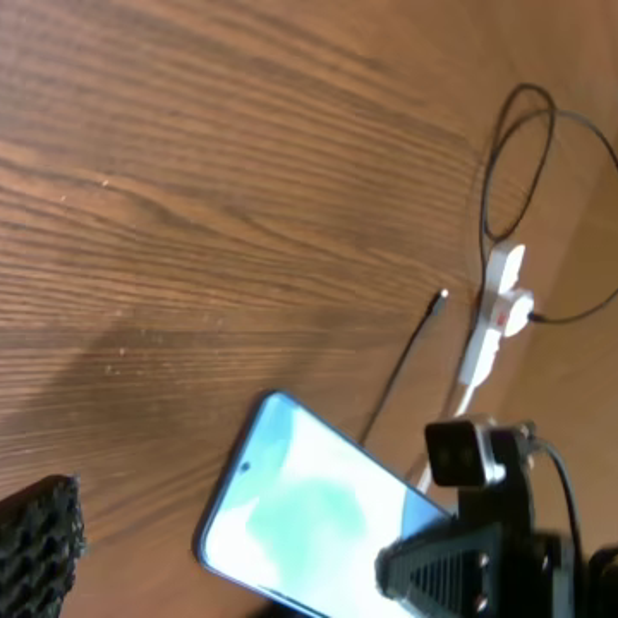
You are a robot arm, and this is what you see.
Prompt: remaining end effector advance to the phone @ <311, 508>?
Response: 10.9 centimetres.

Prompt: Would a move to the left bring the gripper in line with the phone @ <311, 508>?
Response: Yes.

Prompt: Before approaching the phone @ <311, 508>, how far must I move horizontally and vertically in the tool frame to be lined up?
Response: Left 1.9 centimetres; down 11.2 centimetres.

